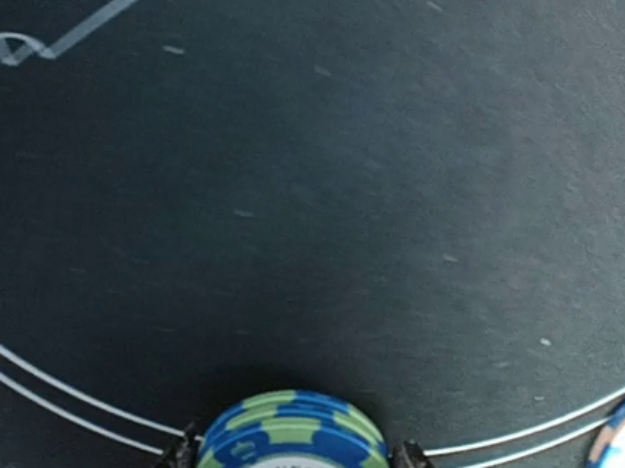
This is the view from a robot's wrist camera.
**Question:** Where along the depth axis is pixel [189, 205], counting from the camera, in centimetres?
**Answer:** 9.3 centimetres

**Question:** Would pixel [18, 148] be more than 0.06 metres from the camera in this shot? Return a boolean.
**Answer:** true

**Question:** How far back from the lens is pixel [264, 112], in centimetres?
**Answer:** 9.2 centimetres

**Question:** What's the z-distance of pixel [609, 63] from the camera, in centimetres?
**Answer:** 9.6 centimetres

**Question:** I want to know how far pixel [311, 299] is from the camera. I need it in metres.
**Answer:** 0.098 metres

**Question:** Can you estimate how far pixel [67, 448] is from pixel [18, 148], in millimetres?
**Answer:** 70 millimetres

